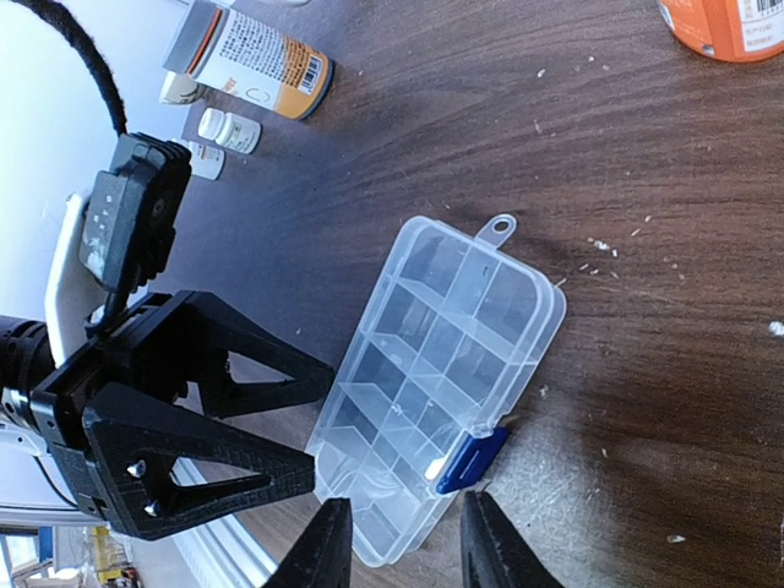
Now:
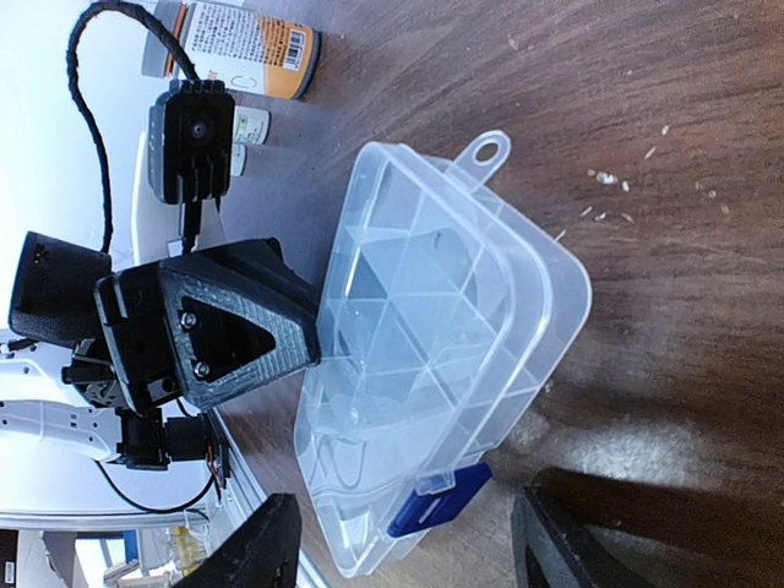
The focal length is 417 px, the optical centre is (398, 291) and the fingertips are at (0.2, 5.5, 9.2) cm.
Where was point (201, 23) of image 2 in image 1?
[233, 31]
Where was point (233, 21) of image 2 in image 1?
[261, 35]
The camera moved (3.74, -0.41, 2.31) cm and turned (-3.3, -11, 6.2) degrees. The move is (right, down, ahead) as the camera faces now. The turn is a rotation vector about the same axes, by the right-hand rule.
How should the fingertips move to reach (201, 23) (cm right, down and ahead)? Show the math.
Same point in image 1: (233, 31)
Lens distortion: too large to triangulate
Depth by eye ≈ 18.7 cm
Right of the camera ≈ -11.3 cm
Down from the camera ≈ -15.4 cm
Offset = (right, down, depth) − fingertips = (-11.3, -15.4, 18.7) − (0.2, 5.5, 9.2) = (-11.5, -20.9, 9.5) cm
Is that point where the fingertips would close? no
